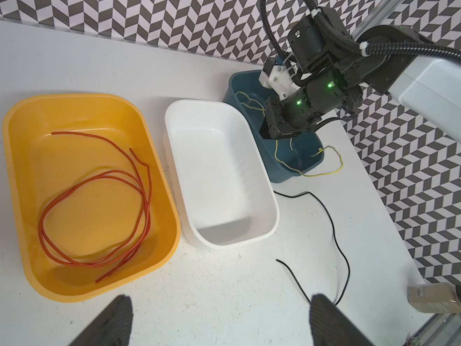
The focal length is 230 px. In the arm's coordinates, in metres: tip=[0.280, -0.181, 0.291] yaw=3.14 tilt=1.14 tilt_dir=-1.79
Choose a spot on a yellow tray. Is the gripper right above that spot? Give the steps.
Yellow tray: at (11, 124)
Going straight down, the gripper lands at: (123, 339)
Error right in the image ~ -0.185 m
Error up in the image ~ 0.205 m
Image right, in the arm's axes = (cos(yaw), sin(yaw)) = (cos(3.14), sin(3.14)) = (-1.000, 0.002)
Image up, in the arm's axes = (-sin(yaw), cos(yaw)) = (-0.002, -1.000)
Move = error right * image right + error up * image up = -0.185 * (-1.000, 0.002) + 0.205 * (-0.002, -1.000) = (0.185, -0.205) m
Target = tip + move = (0.280, -0.181) + (0.185, -0.205) = (0.465, -0.386) m
Distance to move = sqrt(0.185**2 + (-0.205)**2) = 0.276 m
Lined up (within 0.02 m)? 0.276 >= 0.02, so no
